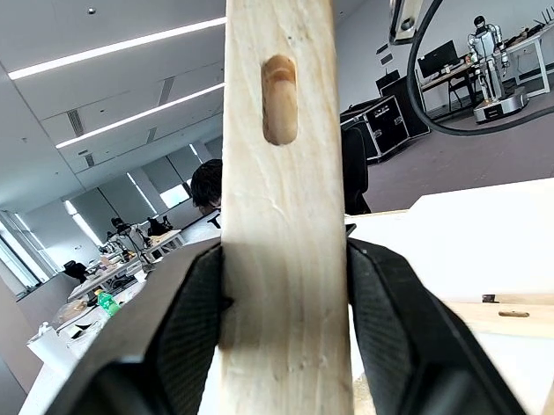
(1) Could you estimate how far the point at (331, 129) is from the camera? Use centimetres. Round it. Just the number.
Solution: 9
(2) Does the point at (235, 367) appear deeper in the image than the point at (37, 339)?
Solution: no
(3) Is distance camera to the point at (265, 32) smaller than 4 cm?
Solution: no
